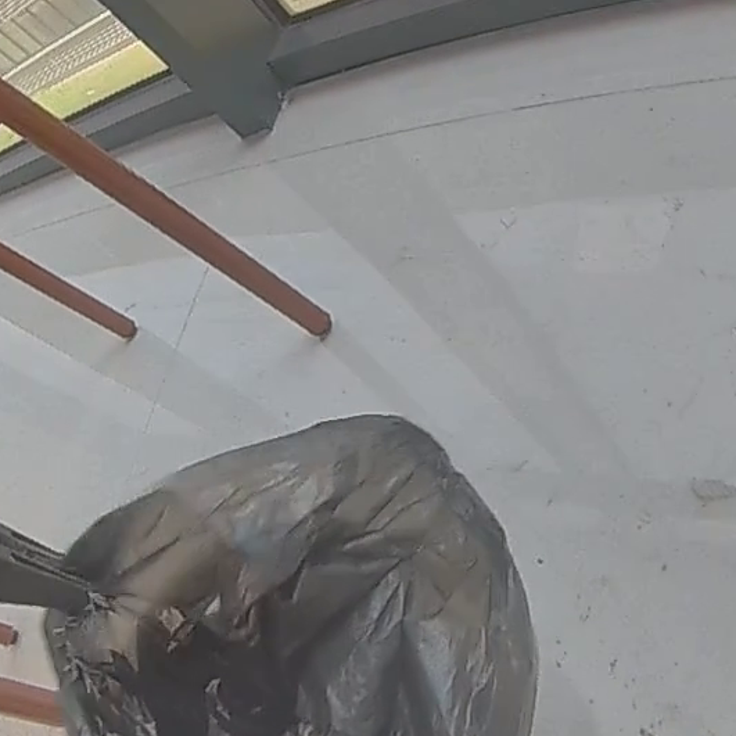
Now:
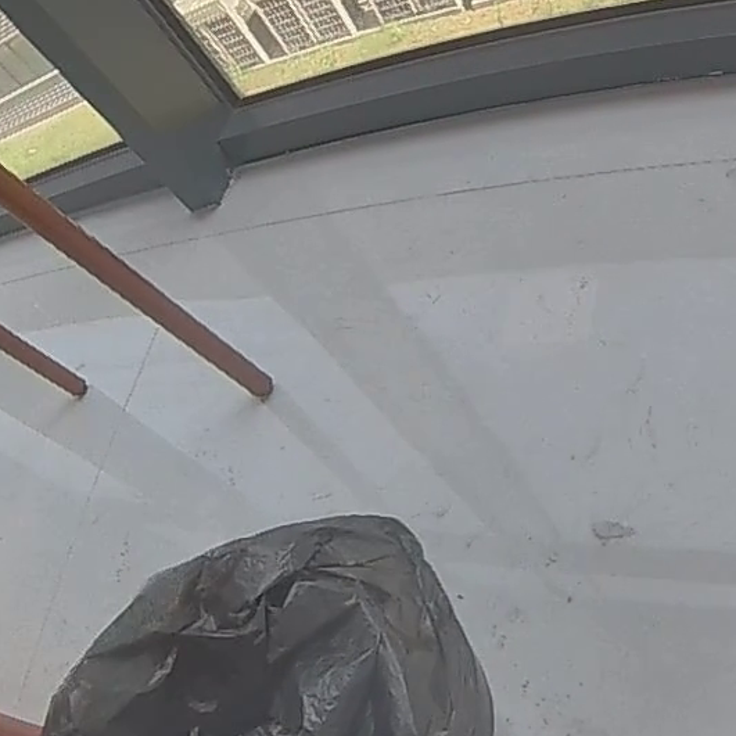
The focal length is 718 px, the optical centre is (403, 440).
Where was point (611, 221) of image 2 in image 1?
[706, 138]
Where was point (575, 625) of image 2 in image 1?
[670, 597]
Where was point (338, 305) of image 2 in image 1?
[403, 237]
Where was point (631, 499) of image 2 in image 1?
[734, 454]
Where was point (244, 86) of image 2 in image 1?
[296, 6]
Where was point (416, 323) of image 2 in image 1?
[489, 255]
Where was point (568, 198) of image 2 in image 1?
[656, 115]
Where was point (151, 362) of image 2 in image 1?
[205, 304]
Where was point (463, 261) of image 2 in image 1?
[540, 185]
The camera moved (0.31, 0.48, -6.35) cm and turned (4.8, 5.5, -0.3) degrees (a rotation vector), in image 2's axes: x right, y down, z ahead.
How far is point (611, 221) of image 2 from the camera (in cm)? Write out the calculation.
Match in image 1: (706, 138)
Lens distortion: too large to triangulate
Estimated depth ≈ 68.1 cm
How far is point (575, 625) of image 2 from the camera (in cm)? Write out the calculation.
Match in image 1: (670, 597)
Lens distortion: too large to triangulate
Estimated depth ≈ 53.3 cm
